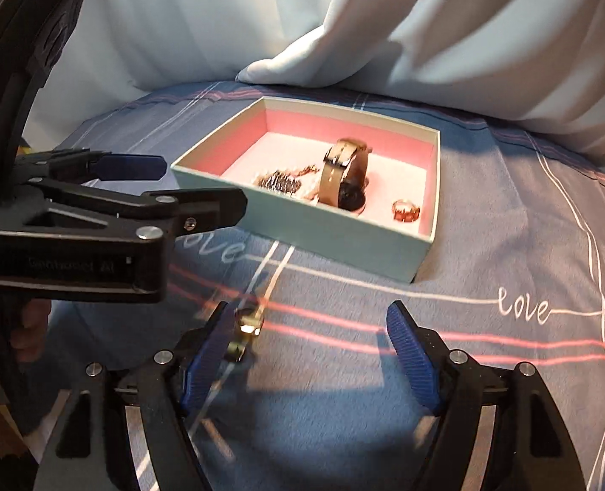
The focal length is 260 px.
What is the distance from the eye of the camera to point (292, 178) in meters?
0.24

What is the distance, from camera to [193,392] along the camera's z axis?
0.07 metres

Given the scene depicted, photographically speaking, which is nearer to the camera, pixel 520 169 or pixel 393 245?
pixel 393 245

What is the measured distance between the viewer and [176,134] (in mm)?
329

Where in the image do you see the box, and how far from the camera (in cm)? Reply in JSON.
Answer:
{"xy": [310, 225], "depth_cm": 16.6}

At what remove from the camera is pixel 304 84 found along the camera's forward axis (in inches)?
14.19

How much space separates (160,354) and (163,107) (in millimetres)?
525

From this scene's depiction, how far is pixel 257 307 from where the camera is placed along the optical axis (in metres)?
0.16

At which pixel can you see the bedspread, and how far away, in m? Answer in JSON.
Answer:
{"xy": [501, 237], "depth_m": 0.171}

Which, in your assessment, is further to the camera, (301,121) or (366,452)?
(301,121)

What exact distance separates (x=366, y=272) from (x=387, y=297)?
0.02 m

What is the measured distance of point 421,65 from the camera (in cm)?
24.1

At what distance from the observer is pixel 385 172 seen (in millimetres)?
244

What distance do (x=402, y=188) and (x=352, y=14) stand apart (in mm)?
199

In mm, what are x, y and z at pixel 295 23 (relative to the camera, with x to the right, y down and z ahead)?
(-16, -376, 325)

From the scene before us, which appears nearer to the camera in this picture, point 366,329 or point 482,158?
point 366,329

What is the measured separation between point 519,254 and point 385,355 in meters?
0.15

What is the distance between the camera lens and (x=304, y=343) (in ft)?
0.48

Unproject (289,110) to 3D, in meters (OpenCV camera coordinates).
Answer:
(-0.015, -0.150, 0.264)
